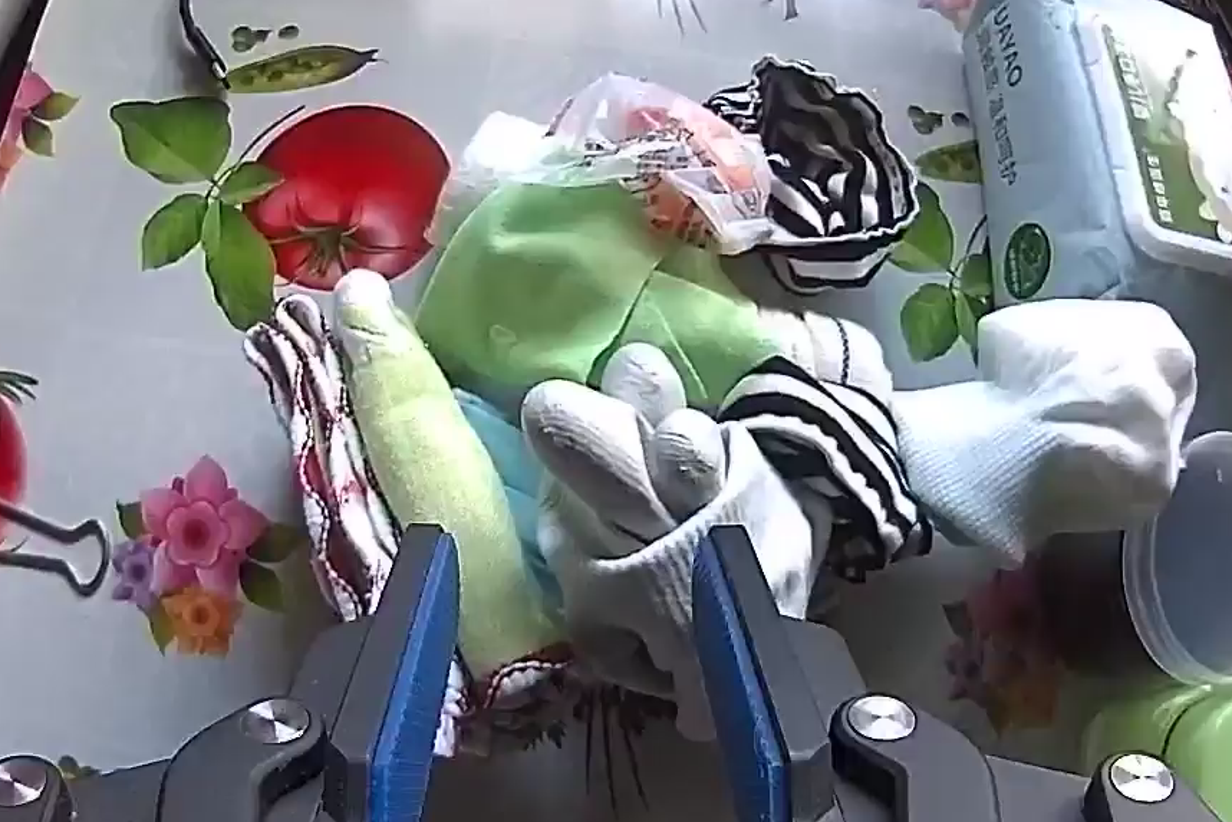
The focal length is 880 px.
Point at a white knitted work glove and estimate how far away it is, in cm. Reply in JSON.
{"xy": [648, 476], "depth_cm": 15.7}
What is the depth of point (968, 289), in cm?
27.3
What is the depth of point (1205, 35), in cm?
25.1
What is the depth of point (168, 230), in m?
0.27
